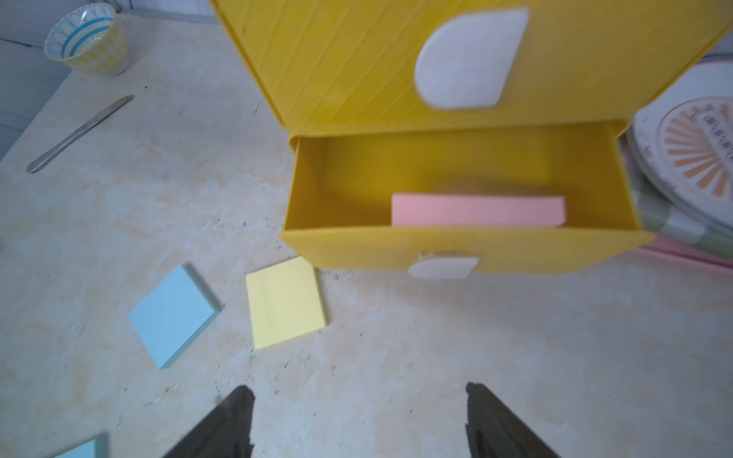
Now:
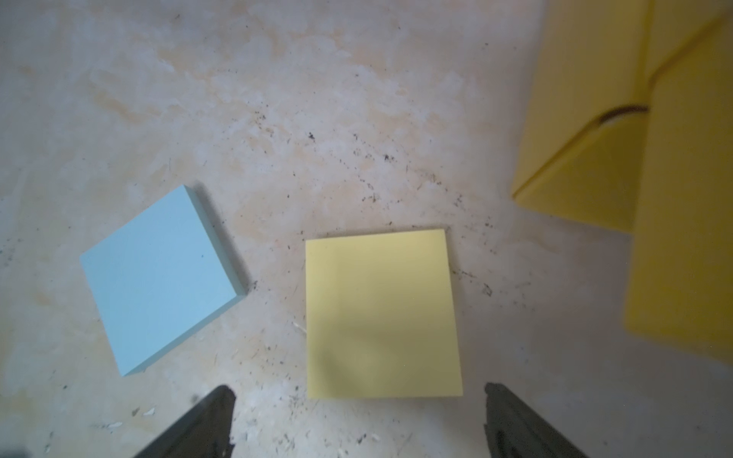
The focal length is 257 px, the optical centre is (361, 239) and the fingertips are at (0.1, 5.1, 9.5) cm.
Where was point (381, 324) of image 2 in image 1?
[286, 305]
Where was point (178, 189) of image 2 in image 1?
[177, 267]
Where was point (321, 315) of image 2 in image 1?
[257, 309]
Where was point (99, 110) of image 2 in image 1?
[126, 236]
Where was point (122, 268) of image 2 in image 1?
[152, 315]
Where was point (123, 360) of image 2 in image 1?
[158, 361]
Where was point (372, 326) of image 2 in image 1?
[282, 307]
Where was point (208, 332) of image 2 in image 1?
[202, 336]
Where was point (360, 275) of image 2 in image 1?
[274, 285]
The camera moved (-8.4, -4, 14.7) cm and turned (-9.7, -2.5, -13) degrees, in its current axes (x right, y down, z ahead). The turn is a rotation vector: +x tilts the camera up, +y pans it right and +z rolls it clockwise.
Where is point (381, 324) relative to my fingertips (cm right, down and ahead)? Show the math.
Match in image 1: (286, 305)
Lens distortion: small
Without the rotation = (286, 305) rotated by (9.7, 2.5, 13) degrees = (292, 243)
Shift in x = 292 - 381 = -89 px
Pixels from centre = 292 - 361 = -69 px
Depth = (focal length * move right - pixels from centre * move ahead) / shift = (257 * (-8.4) - (-69) * 14.7) / (-89) = (-2158.8 - (-1014.3)) / (-89) = -1144.5 / (-89) = 12.9 cm
Right of the camera ~ 1.0 cm
Down from the camera ~ 3.9 cm
Offset = (right, down, depth) - fingertips = (1.0, 3.9, 12.9) - (0.1, 5.1, 9.5) = (0.9, -1.2, 3.4) cm
Between the fingers? no
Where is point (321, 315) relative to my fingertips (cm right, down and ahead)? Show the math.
Match in image 1: (257, 309)
Lens distortion: small, but non-square pixels can throw off triangulation
Depth by eye ~ 13.2 cm
Right of the camera ~ -2.1 cm
Down from the camera ~ 3.6 cm
Offset = (right, down, depth) - fingertips = (-2.1, 3.6, 13.2) - (0.1, 5.1, 9.5) = (-2.2, -1.5, 3.7) cm
Between the fingers? no
